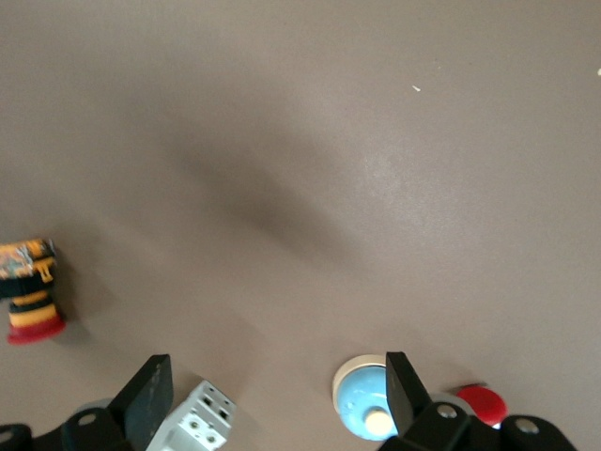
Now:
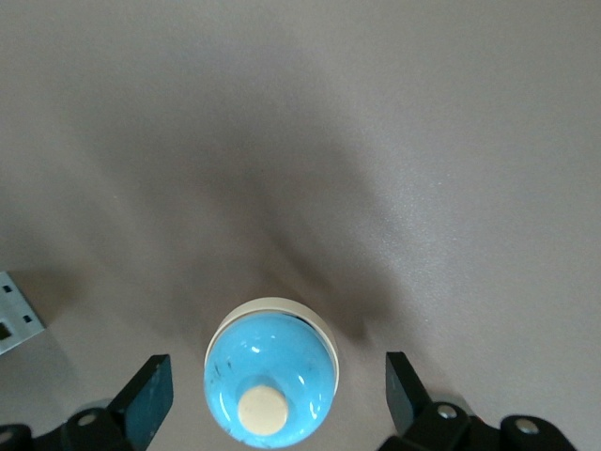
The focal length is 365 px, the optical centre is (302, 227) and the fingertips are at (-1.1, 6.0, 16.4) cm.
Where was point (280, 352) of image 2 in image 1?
[376, 390]
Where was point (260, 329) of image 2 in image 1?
[362, 380]
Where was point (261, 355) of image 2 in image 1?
[367, 394]
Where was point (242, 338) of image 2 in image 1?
[355, 388]
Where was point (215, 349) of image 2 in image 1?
[341, 396]
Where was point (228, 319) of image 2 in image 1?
[340, 376]
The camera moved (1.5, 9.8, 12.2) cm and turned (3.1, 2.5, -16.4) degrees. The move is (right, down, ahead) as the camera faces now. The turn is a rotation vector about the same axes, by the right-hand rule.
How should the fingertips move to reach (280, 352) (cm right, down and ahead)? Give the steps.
Match in image 1: (376, 390)
Lens distortion: small
With the camera's turn undone = (376, 390) rotated by (-3.1, -2.5, 16.4) degrees = (309, 426)
Parallax in y = 426 - 352 = 74 px
Pixels from centre = 426 - 227 = 199 px
Depth = (focal length × move down - pixels from centre × move ahead) / parallax = (365 × 9.8 - 199 × 12.2) / 74 = (3577 - 2427.8) / 74 = 1149.2 / 74 = 15.5 cm
Right of the camera = (x - centre x) × depth / focal length = (280 - 302) × 15.5 / 365 = -0.9 cm
Down from the camera = (y - centre y) × depth / focal length = (352 - 227) × 15.5 / 365 = 5.3 cm
From the fingertips = (right, down, depth) - fingertips = (-0.9, 5.3, 15.5) - (-1.1, 6.0, 16.4) = (0.2, -0.7, -0.9) cm
Would closing now pinch that exact spot? yes
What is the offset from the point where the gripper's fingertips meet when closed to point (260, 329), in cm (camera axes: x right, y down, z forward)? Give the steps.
Match in image 1: (362, 380)
Lens distortion: small
With the camera's turn undone = (362, 380) rotated by (-3.1, -2.5, 16.4) degrees = (298, 412)
Parallax in y = 412 - 329 = 83 px
Pixels from centre = 412 - 227 = 185 px
Depth = (focal length × move down - pixels from centre × move ahead) / parallax = (365 × 9.8 - 185 × 12.2) / 83 = (3577 - 2257) / 83 = 1320 / 83 = 15.9 cm
Right of the camera = (x - centre x) × depth / focal length = (260 - 302) × 15.9 / 365 = -1.8 cm
Down from the camera = (y - centre y) × depth / focal length = (329 - 227) × 15.9 / 365 = 4.4 cm
From the fingertips = (right, down, depth) - fingertips = (-1.8, 4.4, 15.9) - (-1.1, 6.0, 16.4) = (-0.7, -1.6, -0.5) cm
Would closing now pinch that exact spot? maybe
